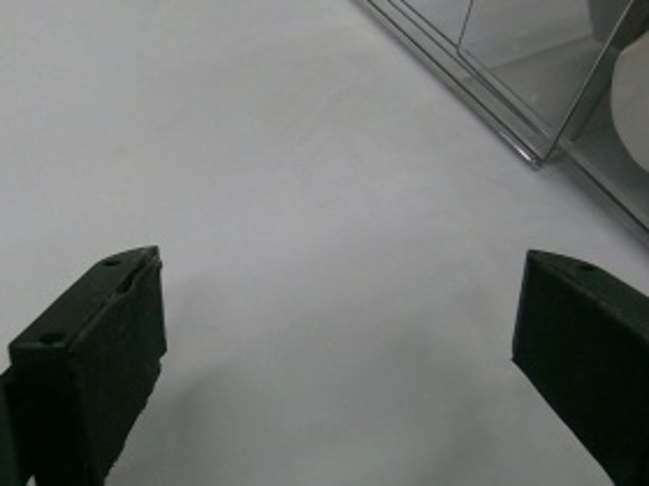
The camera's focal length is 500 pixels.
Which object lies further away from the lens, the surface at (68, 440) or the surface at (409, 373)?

the surface at (409, 373)

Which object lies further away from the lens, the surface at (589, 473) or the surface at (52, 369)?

the surface at (589, 473)

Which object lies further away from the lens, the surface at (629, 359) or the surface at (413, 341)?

the surface at (413, 341)

